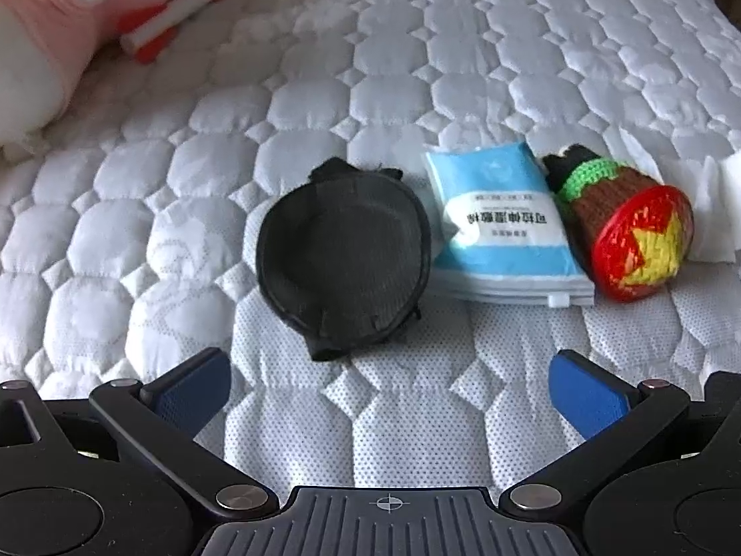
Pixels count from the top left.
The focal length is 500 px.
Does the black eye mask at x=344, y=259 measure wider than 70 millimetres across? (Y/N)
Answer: Y
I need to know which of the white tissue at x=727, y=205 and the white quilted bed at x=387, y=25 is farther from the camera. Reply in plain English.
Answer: Depth comparison of the white tissue at x=727, y=205 and the white quilted bed at x=387, y=25: the farther is the white quilted bed.
